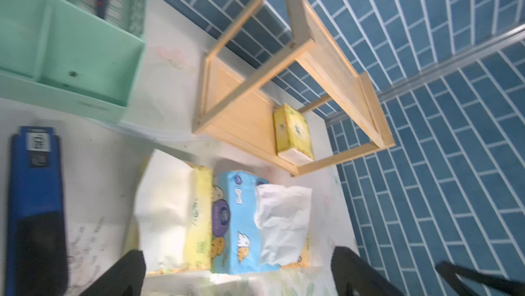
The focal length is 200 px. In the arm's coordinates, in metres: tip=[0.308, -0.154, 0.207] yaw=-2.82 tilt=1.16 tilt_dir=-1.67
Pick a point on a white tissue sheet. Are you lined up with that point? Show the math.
White tissue sheet: pixel (282, 203)
Spot straight below the gripper: (114, 257)
Gap right in the picture ≈ 0.211 m
Gap up in the picture ≈ 0.074 m
Picture right, in the arm's axes = (cos(yaw), sin(yaw)) = (cos(-2.82), sin(-2.82)) = (-0.949, -0.316)
Picture up, in the arm's axes = (-sin(yaw), cos(yaw)) = (0.316, -0.949)
Move = gap right × picture right + gap up × picture up = 0.211 × (-0.949, -0.316) + 0.074 × (0.316, -0.949) = (-0.177, -0.137) m
Target = tip + move = (0.308, -0.154) + (-0.177, -0.137) = (0.131, -0.291) m
Length of the move = √((-0.177)² + (-0.137)²) = 0.224 m
Lined up (within 0.02 m)? 0.224 ≥ 0.02, so no
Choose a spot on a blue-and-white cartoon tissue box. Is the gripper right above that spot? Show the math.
Blue-and-white cartoon tissue box: pixel (235, 243)
Spot straight below the gripper: (114, 257)
Gap right in the picture ≈ 0.132 m
Gap up in the picture ≈ 0.017 m
Picture right, in the arm's axes = (cos(yaw), sin(yaw)) = (cos(-2.82), sin(-2.82)) = (-0.949, -0.316)
Picture up, in the arm's axes = (-sin(yaw), cos(yaw)) = (0.316, -0.949)
Move = gap right × picture right + gap up × picture up = 0.132 × (-0.949, -0.316) + 0.017 × (0.316, -0.949) = (-0.120, -0.058) m
Target = tip + move = (0.308, -0.154) + (-0.120, -0.058) = (0.188, -0.212) m
Length of the move = √((-0.120)² + (-0.058)²) = 0.133 m
Lined up (within 0.02 m)? 0.133 ≥ 0.02, so no
